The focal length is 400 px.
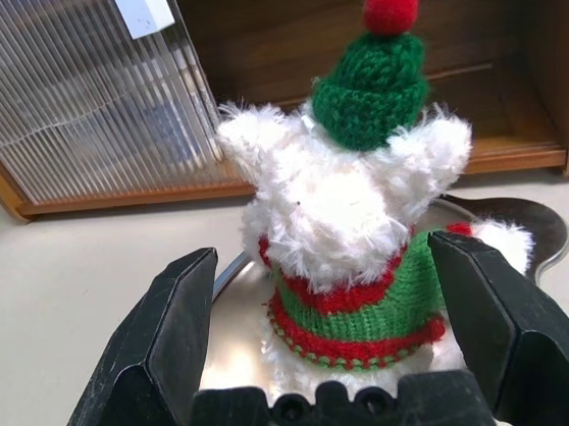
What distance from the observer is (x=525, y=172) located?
0.263 m

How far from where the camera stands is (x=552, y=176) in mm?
251

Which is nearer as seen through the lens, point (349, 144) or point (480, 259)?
point (480, 259)

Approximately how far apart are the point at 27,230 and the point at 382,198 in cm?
37.0

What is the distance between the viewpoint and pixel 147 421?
6.6cm

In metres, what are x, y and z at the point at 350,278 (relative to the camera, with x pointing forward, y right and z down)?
(0.125, 0.021, 0.021)

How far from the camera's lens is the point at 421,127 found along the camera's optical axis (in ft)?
0.368

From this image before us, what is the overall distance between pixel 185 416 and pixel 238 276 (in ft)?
0.488

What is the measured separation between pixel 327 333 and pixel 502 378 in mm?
69

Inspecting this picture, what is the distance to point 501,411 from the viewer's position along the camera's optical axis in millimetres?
71

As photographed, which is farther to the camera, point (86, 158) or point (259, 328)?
point (86, 158)

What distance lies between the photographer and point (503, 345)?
70 mm

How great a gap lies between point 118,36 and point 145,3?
0.044 meters

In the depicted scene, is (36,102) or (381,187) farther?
(36,102)

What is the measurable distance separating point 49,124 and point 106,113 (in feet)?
0.215

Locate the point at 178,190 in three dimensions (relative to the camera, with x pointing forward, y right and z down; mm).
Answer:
(335, -89, -19)

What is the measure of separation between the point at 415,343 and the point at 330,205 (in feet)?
0.175

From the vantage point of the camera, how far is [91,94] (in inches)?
12.07

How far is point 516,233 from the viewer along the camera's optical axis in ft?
0.449

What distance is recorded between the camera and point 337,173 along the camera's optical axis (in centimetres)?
11.8

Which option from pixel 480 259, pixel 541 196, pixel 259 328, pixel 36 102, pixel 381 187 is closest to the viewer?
pixel 480 259

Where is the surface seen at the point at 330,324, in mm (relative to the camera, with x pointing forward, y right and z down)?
(132, 15, 37)

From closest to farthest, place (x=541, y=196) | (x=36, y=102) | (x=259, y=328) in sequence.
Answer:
(x=259, y=328) < (x=541, y=196) < (x=36, y=102)
